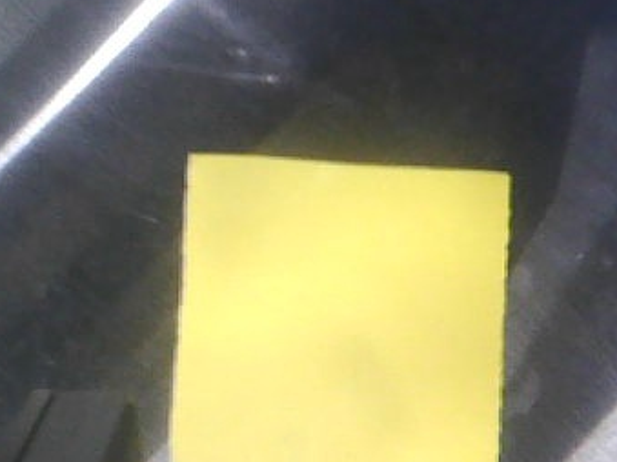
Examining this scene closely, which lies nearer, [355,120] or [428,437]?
[428,437]

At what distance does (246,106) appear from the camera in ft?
0.735

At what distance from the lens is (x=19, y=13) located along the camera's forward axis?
22.4cm

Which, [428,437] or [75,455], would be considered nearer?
[75,455]

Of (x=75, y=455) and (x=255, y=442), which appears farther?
(x=255, y=442)

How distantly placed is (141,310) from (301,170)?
68mm

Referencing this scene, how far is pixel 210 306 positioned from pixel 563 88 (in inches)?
4.48

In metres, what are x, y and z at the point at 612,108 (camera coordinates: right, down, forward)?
(0.080, -0.032, 0.230)

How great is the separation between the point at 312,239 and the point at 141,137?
0.068 meters

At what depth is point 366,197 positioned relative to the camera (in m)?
0.176

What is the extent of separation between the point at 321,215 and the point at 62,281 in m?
0.078

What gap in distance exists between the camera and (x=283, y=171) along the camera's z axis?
0.577ft

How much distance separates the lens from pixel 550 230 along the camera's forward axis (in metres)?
0.230

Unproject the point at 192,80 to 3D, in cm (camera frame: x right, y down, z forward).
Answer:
(-2.9, -3.7, 22.4)

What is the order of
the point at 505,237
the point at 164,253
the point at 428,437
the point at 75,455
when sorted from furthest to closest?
the point at 164,253 > the point at 505,237 > the point at 428,437 > the point at 75,455

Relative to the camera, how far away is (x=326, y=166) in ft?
0.577

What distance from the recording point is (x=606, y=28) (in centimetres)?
22.9

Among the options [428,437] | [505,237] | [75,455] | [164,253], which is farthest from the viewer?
[164,253]

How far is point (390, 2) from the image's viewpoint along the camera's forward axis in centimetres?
22.7

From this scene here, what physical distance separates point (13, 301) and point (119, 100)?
54 millimetres

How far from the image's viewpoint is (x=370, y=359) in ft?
0.501

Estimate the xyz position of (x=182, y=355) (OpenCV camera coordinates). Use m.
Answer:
(-0.023, 0.023, 0.172)

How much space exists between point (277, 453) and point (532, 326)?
0.098m
